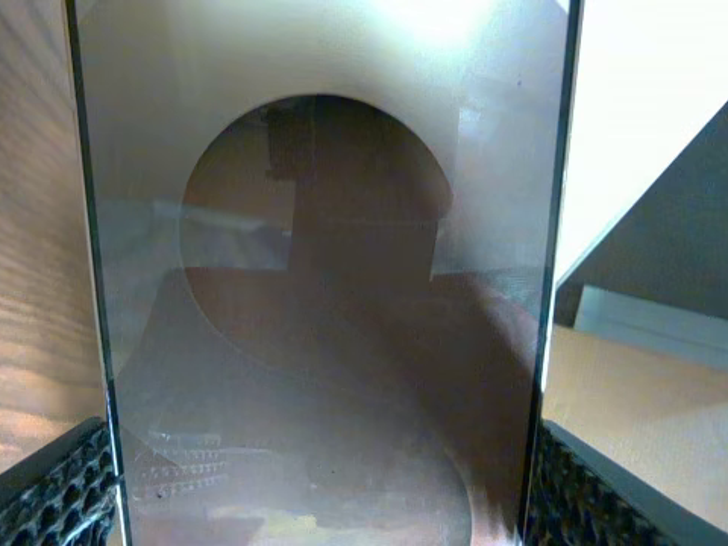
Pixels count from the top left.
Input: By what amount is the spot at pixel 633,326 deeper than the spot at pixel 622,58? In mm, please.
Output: Roughly 561 millimetres
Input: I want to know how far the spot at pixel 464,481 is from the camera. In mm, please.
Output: Roughly 92 millimetres
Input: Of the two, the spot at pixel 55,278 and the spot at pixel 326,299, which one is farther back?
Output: The spot at pixel 55,278
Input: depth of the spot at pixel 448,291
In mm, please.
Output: Roughly 83 millimetres
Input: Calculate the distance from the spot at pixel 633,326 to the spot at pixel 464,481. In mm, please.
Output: Roughly 909 millimetres
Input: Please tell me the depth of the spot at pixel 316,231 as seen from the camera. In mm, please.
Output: Roughly 78 millimetres
